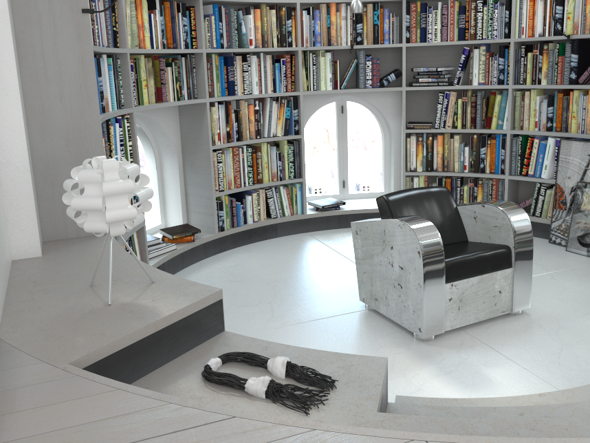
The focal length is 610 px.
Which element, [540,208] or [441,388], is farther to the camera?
[540,208]

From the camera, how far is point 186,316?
87.3 inches

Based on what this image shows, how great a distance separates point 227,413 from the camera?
1.53 m

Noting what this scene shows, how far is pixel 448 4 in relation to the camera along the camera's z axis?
17.0 feet

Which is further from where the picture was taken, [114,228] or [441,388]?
[441,388]

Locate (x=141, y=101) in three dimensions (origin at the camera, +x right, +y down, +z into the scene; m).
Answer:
(-1.07, -0.84, 4.22)

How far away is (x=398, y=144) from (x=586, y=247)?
196 centimetres

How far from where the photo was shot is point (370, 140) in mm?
32620

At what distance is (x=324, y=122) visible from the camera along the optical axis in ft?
104

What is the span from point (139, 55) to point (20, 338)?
268 centimetres

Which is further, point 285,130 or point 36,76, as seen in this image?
point 285,130

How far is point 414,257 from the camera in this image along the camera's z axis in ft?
10.9

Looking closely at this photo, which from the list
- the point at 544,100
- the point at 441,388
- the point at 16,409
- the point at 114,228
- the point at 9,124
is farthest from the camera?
the point at 544,100

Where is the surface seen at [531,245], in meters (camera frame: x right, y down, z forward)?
(1.40, 0.14, 3.60)

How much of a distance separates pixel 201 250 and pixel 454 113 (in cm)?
252

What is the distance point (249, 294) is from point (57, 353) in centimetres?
234

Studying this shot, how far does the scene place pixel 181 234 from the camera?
479 centimetres

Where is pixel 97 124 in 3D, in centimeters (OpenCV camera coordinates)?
(-100, -49, 307)

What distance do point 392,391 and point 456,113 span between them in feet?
10.4

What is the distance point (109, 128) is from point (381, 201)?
1.72 m

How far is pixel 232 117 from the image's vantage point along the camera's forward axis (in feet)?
16.6

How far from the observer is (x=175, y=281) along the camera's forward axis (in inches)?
97.3

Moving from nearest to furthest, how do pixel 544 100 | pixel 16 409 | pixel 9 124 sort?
pixel 16 409 → pixel 9 124 → pixel 544 100
